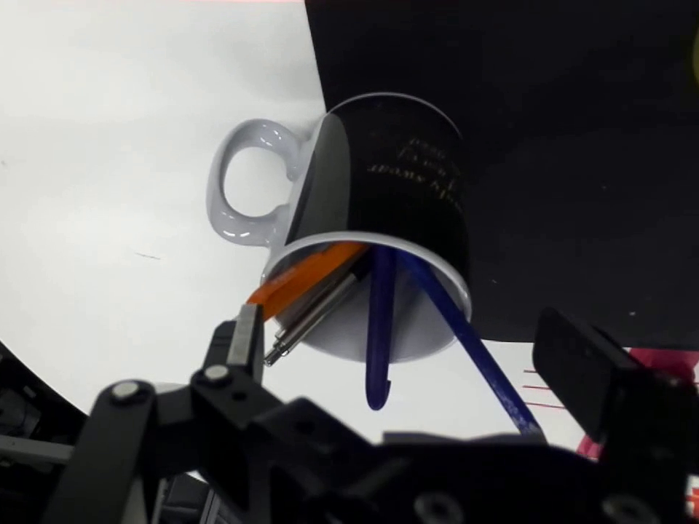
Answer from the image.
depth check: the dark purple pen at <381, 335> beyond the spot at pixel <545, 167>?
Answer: no
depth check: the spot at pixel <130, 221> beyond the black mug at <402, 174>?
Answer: yes
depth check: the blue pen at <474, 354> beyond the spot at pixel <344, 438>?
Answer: yes
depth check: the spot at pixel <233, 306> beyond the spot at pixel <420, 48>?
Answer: yes
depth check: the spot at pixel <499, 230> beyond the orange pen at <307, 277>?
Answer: yes
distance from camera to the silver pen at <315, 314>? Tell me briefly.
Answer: About 0.237 metres.
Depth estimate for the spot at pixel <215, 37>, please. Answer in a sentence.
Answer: I'd say 0.256 metres.
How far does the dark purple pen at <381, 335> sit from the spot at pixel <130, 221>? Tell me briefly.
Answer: approx 0.224 metres
